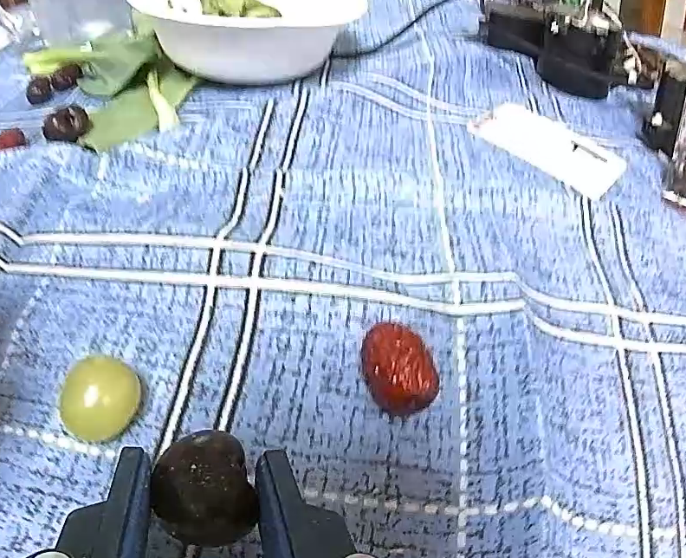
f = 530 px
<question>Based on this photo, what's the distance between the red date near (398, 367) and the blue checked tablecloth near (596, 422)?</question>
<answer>2.8 inches</answer>
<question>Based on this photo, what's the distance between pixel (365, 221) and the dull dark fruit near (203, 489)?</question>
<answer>5.3 inches</answer>
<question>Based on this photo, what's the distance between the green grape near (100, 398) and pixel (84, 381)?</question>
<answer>0.3 inches</answer>
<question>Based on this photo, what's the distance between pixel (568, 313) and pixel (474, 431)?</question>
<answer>2.7 inches</answer>
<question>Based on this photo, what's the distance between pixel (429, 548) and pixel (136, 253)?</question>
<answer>5.9 inches</answer>
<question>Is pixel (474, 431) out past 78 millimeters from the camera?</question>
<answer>yep</answer>
